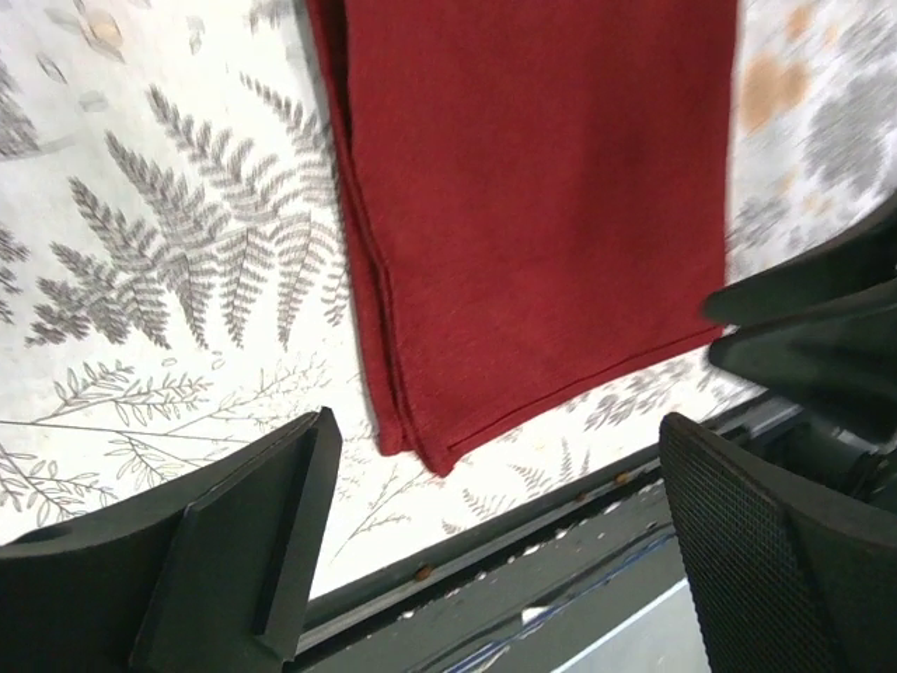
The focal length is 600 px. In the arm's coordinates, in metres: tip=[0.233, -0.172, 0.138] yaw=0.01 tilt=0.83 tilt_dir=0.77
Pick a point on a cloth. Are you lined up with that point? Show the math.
Cloth: at (531, 112)
Going straight down, the gripper lands at: (303, 306)
Gap right in the picture: about 0.112 m
Gap up in the picture: about 0.075 m
Picture right, in the arm's axes = (cos(yaw), sin(yaw)) = (cos(0.01), sin(0.01)) = (1.000, 0.010)
Picture up, in the arm's axes = (-sin(yaw), cos(yaw)) = (-0.010, 1.000)
Move = gap right * picture right + gap up * picture up = 0.112 * (1.000, 0.010) + 0.075 * (-0.010, 1.000) = (0.111, 0.076) m
New position = tip + move = (0.233, -0.172) + (0.111, 0.076) = (0.344, -0.096) m
Length of the move = sqrt(0.111^2 + 0.076^2) = 0.135 m
Lined up (within 0.02 m)? 0.135 >= 0.02, so no
